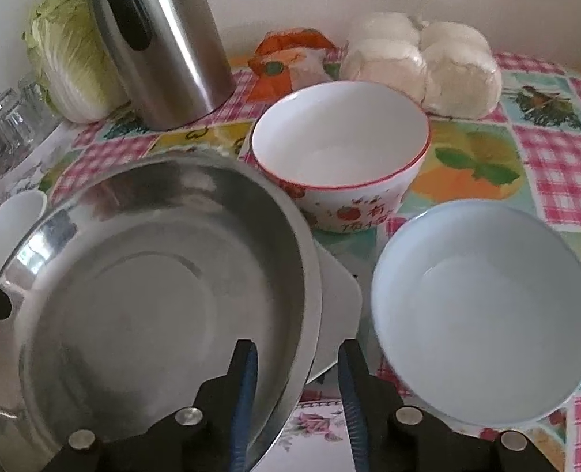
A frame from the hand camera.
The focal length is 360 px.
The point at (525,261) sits 15.7 cm from the camera.
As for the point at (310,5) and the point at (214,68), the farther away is the point at (310,5).
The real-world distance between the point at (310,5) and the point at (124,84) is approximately 26.8 cm.
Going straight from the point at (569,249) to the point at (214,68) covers 36.5 cm.
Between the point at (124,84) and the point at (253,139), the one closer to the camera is the point at (253,139).
